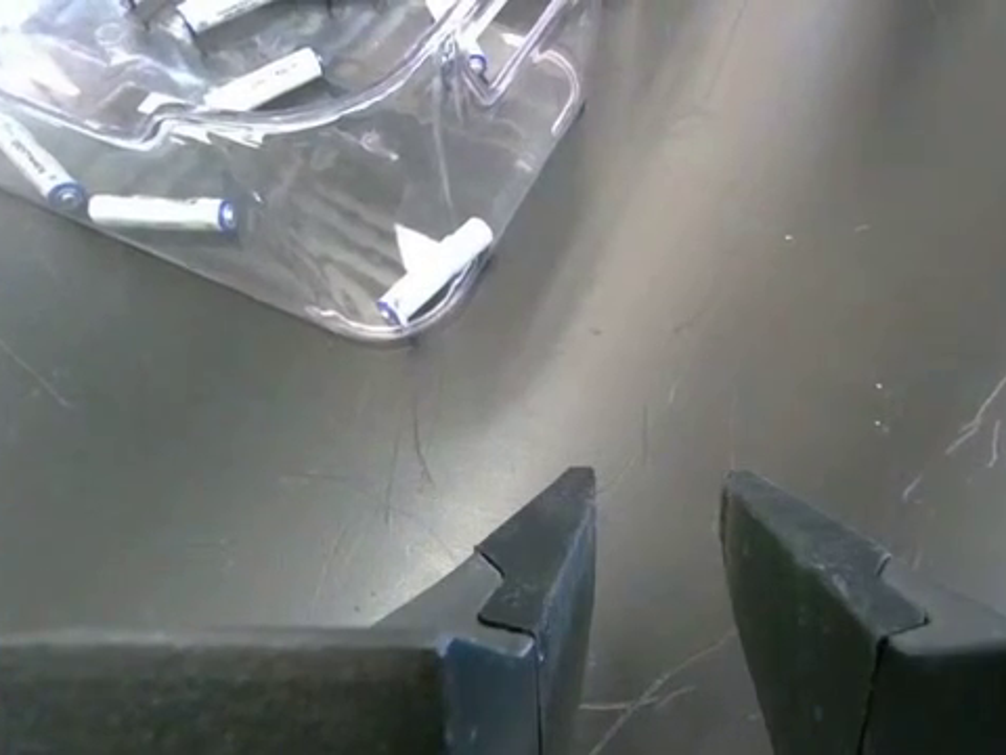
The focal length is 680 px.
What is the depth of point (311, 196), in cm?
24.3
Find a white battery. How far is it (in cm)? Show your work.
Location: (158, 212)
Opposite edges: (88, 211), (235, 215)
Apparent span = sqrt((235 - 88)^2 + (215 - 211)^2) = 147 px
Actual span ≈ 4.7 cm
Depth = focal length * actual span / apparent span = 680 * 4.7 / 147 = 21.7 cm
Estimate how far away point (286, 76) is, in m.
0.25
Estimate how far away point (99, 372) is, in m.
0.21
